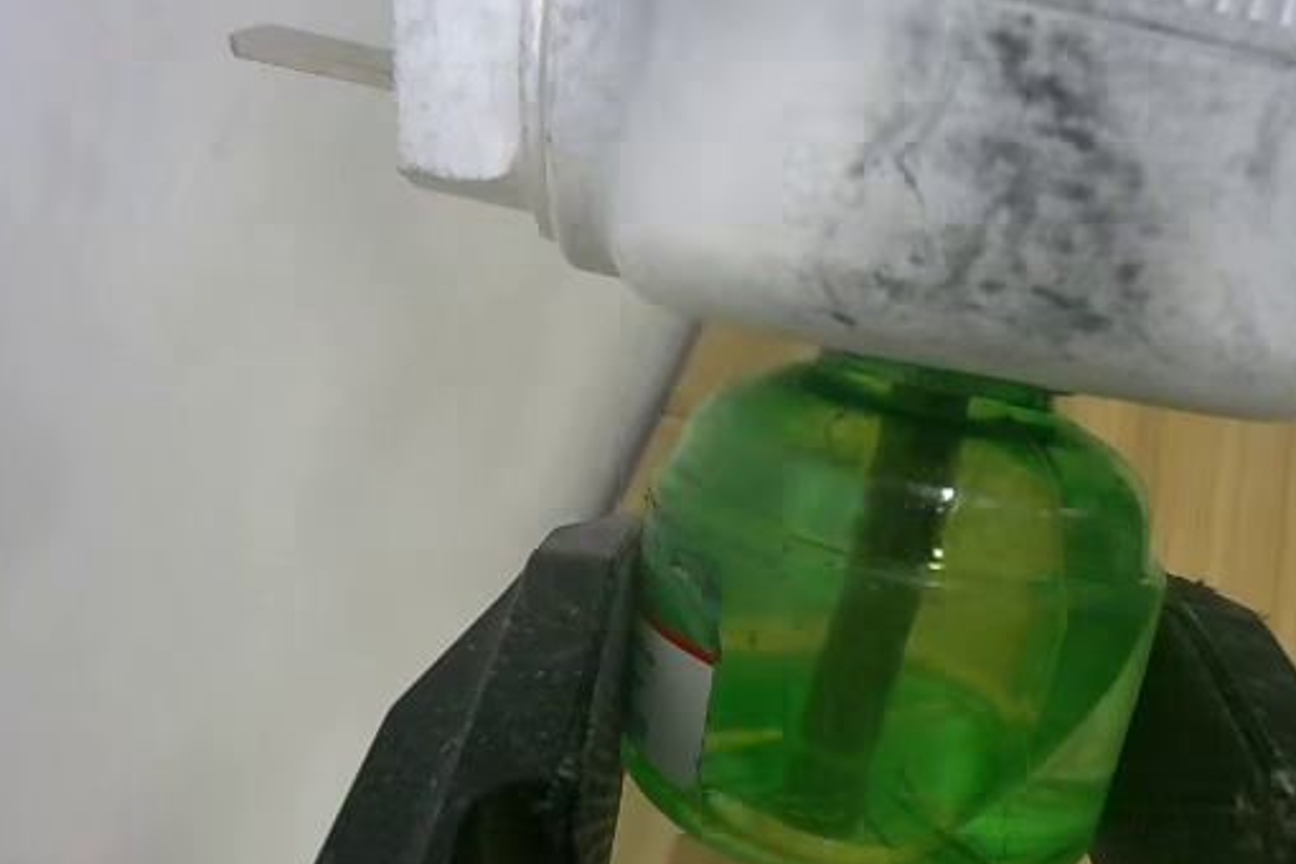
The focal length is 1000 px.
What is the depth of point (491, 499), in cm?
26.0
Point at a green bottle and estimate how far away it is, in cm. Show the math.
Location: (883, 659)
Edges: (640, 591), (1142, 674)
Span in pixels = sqrt((1142 - 640)^2 + (674 - 591)^2) = 509 px
True span ≈ 3.9 cm
Distance = focal length * true span / span in pixels = 1000 * 3.9 / 509 = 7.7 cm
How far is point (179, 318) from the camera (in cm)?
18.2
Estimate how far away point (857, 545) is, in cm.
7.1
